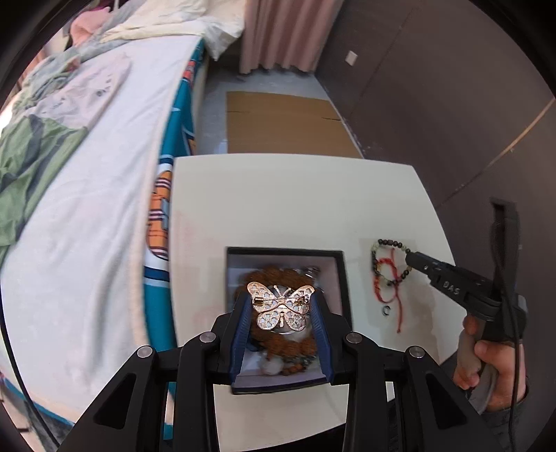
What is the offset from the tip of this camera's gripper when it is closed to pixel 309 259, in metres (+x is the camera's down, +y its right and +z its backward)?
(-0.018, 0.028, -0.067)

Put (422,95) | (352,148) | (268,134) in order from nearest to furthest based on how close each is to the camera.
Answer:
(422,95) → (268,134) → (352,148)

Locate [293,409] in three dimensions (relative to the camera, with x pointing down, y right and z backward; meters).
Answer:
(0.174, 0.015, -0.172)

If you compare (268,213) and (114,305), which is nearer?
(114,305)

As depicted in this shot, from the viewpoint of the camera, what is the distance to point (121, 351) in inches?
5.99

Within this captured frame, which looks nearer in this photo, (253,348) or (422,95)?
(253,348)

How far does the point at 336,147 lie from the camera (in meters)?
1.014

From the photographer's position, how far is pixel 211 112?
93.7 centimetres

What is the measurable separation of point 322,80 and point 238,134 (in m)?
0.954

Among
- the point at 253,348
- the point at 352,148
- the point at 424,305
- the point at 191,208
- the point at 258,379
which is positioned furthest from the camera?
the point at 352,148

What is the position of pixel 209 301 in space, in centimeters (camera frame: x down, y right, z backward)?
(6.0, -7.0, -20.0)

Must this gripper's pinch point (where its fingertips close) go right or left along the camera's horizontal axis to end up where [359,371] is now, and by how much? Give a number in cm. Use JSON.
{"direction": "right", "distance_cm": 2.7}

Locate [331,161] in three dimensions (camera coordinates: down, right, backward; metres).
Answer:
(-0.127, 0.082, -0.315)

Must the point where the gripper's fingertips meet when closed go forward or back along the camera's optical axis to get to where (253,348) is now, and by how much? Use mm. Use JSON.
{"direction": "forward", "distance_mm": 46}

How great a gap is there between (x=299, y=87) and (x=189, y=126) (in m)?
1.219

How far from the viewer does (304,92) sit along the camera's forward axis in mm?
1197

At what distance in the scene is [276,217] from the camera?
0.837 feet

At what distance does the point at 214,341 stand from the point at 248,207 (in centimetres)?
19.4

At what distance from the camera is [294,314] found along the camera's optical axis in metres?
0.124

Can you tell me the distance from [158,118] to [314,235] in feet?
1.065

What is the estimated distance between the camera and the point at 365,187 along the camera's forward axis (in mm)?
310

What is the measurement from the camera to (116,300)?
171 millimetres

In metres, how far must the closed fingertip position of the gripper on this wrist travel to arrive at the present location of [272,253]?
0.056

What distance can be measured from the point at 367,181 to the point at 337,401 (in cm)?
31.5

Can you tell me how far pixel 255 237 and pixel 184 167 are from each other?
5.41 inches

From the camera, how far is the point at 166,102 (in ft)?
0.989
